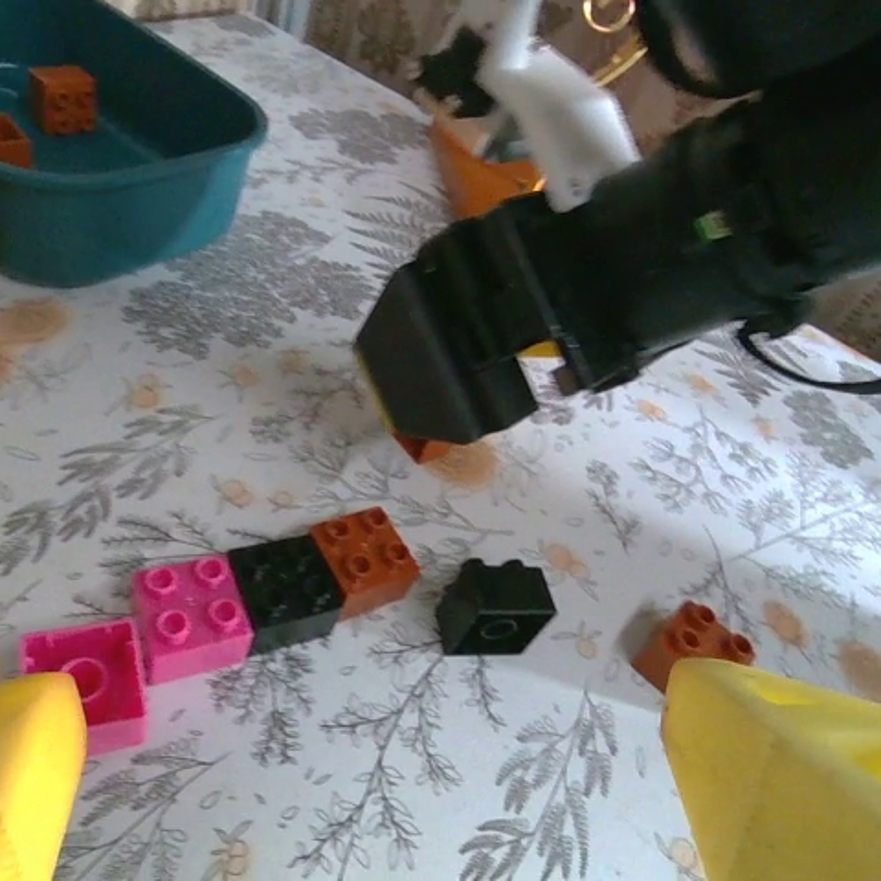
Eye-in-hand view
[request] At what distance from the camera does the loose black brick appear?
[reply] Relative to the camera, the loose black brick sits at a depth of 9.5 inches.
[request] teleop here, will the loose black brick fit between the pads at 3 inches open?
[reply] Yep
